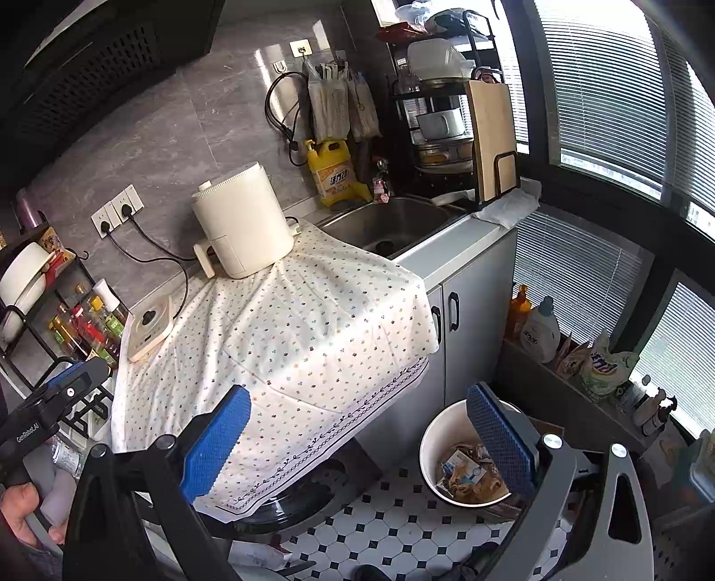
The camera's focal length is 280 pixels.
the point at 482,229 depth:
56.9 centimetres
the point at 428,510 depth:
86.5 centimetres
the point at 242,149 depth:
68.8 centimetres
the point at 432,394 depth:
79.9 centimetres
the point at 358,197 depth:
87.2 centimetres
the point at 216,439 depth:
7.9 centimetres
